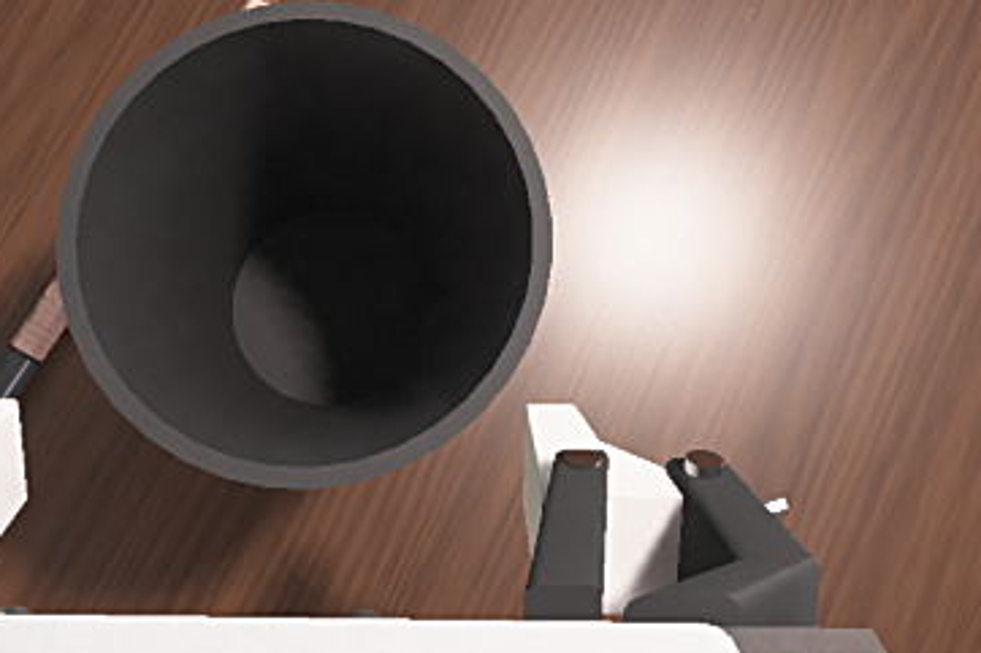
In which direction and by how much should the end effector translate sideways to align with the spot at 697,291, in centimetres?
8.9 right

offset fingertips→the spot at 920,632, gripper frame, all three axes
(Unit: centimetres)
13.7 right; 8.6 down; 7.5 forward

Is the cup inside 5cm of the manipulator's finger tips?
No

